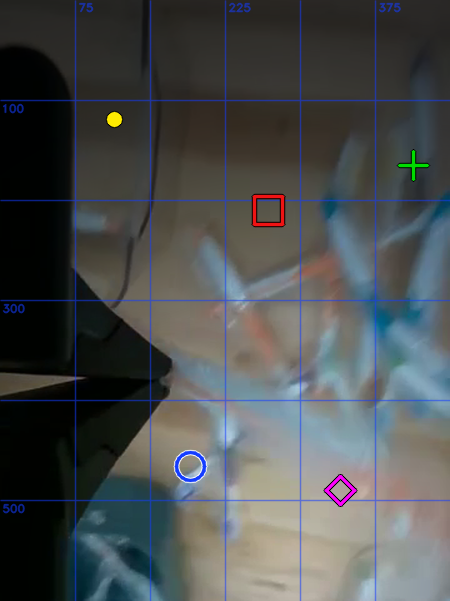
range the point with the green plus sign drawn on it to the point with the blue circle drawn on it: 293 millimetres
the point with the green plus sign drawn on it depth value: 258 millimetres
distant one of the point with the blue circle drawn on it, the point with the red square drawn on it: the point with the blue circle drawn on it
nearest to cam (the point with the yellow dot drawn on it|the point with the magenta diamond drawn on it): the point with the yellow dot drawn on it
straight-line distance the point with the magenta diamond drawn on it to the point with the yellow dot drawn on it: 339 millimetres
